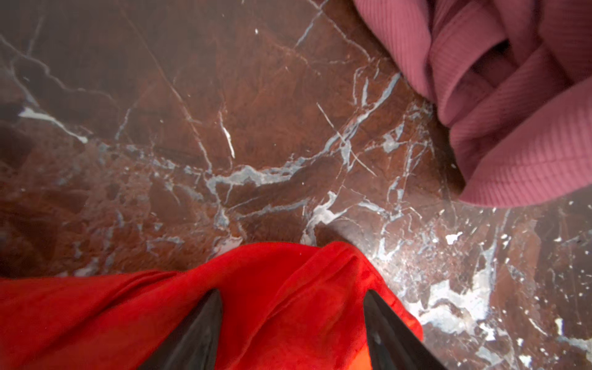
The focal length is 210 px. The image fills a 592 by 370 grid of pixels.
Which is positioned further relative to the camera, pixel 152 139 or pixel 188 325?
pixel 152 139

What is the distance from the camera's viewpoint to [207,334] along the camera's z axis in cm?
8.0

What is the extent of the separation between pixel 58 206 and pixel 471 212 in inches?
7.92

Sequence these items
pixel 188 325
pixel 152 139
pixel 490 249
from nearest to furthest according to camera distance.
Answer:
1. pixel 188 325
2. pixel 152 139
3. pixel 490 249

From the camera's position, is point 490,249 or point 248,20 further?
point 490,249

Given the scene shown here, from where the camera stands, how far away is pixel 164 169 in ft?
0.31

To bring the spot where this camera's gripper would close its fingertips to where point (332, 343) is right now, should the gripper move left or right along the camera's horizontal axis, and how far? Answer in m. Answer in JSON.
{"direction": "right", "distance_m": 0.018}

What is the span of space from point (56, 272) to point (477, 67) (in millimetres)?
203

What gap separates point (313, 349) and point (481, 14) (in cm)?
14.2

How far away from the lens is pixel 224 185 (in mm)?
98

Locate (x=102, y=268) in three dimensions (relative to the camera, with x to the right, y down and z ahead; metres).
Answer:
(-0.088, 0.036, 0.094)

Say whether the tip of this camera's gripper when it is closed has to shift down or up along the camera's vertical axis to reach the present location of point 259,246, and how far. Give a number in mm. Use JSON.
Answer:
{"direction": "up", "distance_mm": 24}

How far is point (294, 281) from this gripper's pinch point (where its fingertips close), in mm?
10

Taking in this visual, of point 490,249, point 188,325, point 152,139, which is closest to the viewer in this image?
point 188,325

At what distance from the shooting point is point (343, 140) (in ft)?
0.34

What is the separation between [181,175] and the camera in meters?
0.10

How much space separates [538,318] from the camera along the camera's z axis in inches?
4.79

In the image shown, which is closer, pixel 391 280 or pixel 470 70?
pixel 470 70

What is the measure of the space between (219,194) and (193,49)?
6.2 cm

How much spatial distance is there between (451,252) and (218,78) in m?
0.15

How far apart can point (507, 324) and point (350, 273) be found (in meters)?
0.10

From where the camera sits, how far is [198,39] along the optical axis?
0.09 meters

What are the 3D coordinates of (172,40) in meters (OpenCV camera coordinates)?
(-0.054, -0.059, 0.091)

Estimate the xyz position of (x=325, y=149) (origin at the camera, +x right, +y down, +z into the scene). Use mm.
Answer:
(15, -16, 102)

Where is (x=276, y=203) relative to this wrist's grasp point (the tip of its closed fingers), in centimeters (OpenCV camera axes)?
(-0.8, -4.2, 0.7)

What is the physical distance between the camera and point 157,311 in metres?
0.08

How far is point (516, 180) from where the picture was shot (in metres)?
0.07
